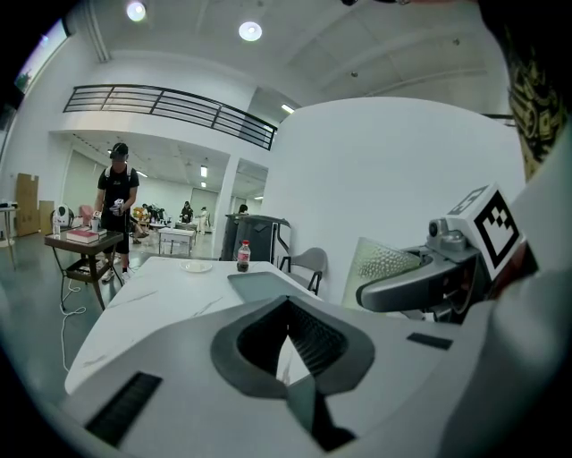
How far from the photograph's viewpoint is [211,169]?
13.078ft

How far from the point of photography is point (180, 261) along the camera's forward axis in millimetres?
569

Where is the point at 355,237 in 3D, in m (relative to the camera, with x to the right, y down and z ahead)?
(0.703, 0.082, 1.288)

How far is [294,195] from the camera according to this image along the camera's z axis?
7.057 feet

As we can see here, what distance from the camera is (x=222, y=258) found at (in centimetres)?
226.0

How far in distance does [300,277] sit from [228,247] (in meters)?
1.341

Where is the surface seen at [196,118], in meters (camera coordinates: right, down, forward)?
(-2.042, -2.516, 2.186)

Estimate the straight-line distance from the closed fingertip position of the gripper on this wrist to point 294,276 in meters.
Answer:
1.511

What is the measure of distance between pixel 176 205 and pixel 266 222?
5.721 metres

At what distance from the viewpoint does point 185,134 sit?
2067 millimetres

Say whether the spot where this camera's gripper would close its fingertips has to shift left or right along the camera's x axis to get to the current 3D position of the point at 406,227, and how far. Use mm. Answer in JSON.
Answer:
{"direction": "right", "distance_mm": 1010}

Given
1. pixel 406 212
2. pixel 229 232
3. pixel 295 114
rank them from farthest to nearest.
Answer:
pixel 295 114
pixel 229 232
pixel 406 212

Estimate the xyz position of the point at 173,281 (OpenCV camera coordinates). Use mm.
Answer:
(-421, 194, 399)

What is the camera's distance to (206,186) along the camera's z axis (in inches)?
199.44

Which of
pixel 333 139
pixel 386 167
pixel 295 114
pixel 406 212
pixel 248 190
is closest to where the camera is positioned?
pixel 406 212

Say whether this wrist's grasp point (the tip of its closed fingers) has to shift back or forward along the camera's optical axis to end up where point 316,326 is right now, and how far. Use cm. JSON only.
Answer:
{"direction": "back", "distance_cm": 3.6}

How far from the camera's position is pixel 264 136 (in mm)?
3040

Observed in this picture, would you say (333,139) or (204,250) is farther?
(204,250)

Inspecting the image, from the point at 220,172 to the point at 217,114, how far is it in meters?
2.002

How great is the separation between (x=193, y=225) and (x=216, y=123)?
333.3 cm

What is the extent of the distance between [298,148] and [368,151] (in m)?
1.381

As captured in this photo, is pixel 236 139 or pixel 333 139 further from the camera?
pixel 236 139

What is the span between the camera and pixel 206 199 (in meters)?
5.249

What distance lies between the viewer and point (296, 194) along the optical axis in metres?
2.122

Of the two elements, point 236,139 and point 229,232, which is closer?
point 229,232

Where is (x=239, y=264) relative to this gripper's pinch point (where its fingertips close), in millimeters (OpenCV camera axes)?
(-242, 119, 525)

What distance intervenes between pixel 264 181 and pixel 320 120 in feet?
9.179
